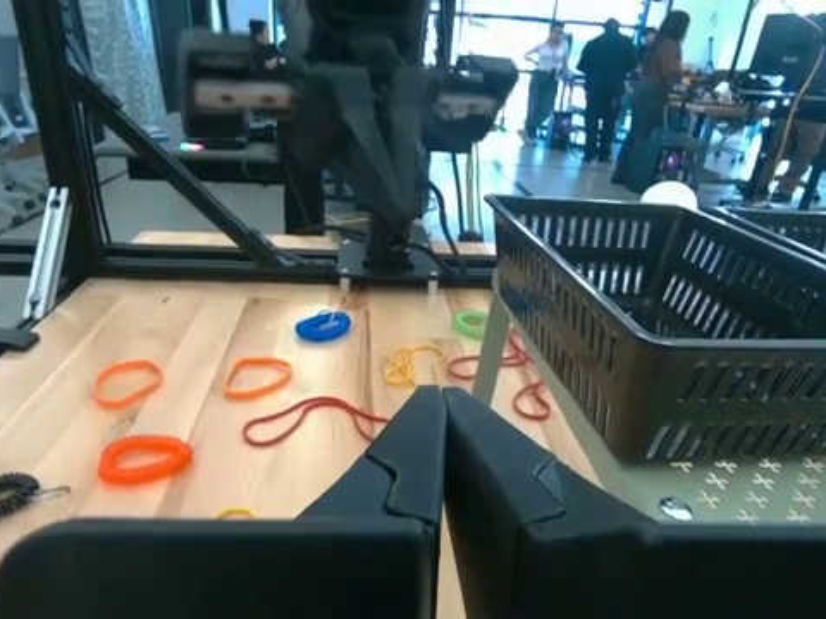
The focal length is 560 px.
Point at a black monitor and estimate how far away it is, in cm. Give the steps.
Location: (789, 42)
Edges: (759, 39), (816, 58)
Size in the image = √((816 - 759)² + (58 - 39)²) = 60 px
Real size ≈ 34.8 cm
Depth = focal length · real size / size in the image = 560 · 34.8 / 60 = 324.8 cm
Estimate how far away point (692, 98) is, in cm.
376.5
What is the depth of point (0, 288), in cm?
63.6
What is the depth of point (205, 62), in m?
0.26
